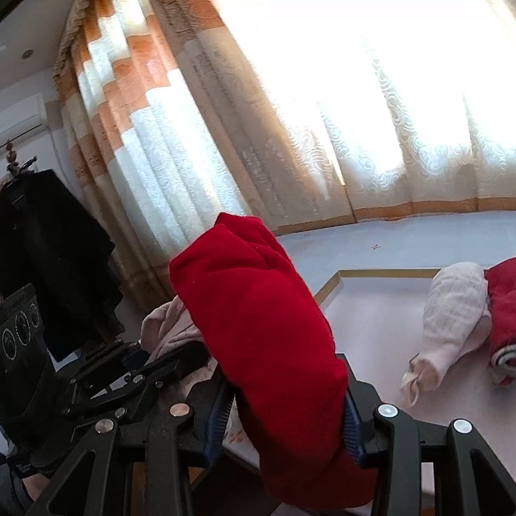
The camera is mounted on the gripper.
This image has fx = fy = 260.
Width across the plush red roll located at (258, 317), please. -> 40 millimeters
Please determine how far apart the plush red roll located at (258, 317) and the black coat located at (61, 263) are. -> 1245 millimeters
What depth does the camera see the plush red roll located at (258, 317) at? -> 90 millimeters
